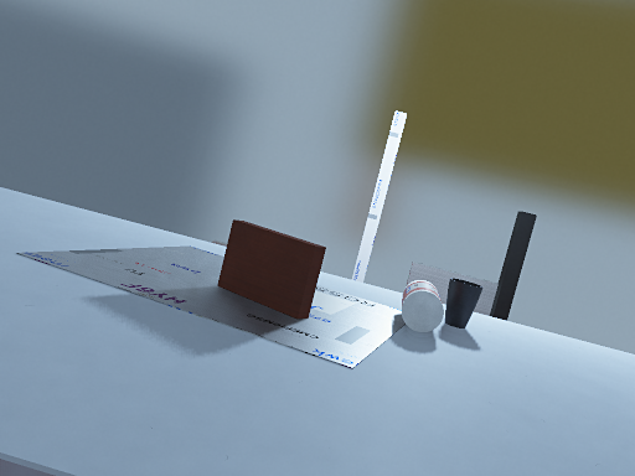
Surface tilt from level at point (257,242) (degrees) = 90
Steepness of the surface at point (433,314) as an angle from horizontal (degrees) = 90
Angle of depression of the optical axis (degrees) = 5
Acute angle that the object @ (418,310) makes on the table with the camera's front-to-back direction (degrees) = 7
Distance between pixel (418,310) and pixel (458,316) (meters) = 0.15
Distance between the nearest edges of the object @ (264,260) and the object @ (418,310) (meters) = 0.16
